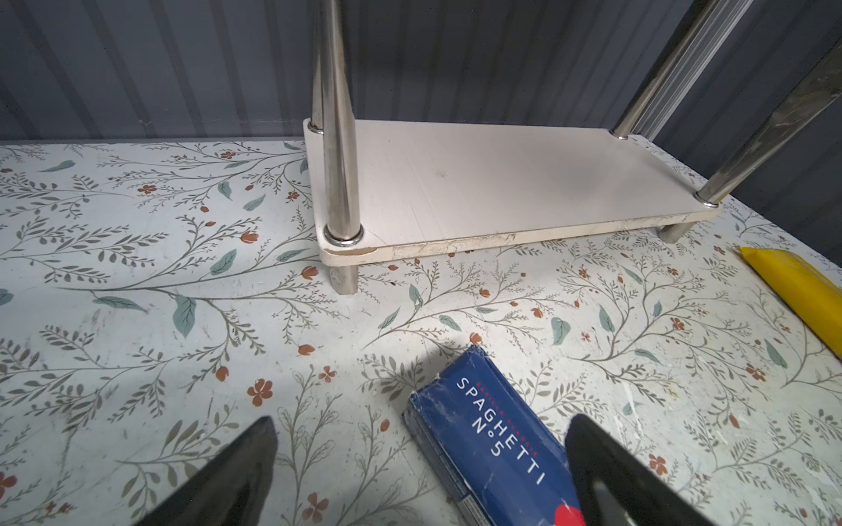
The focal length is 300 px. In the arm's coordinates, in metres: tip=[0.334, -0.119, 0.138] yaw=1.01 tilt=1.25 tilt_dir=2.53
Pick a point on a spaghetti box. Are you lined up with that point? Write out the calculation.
Spaghetti box: pixel (495, 455)
Spot straight below the gripper: (389, 502)
Error right in the picture ≈ 0.057 m
Error up in the picture ≈ 0.016 m
Picture right, in the arm's axes = (cos(yaw), sin(yaw)) = (cos(1.01), sin(1.01)) = (0.532, 0.847)
Picture up, in the arm's axes = (-sin(yaw), cos(yaw)) = (-0.847, 0.532)
Move = error right × picture right + error up × picture up = 0.057 × (0.532, 0.847) + 0.016 × (-0.847, 0.532) = (0.017, 0.057) m
Target = tip + move = (0.334, -0.119) + (0.017, 0.057) = (0.351, -0.062) m
Distance to move = √(0.017² + 0.057²) = 0.059 m
Lined up (within 0.02 m)? 0.059 ≥ 0.02, so no
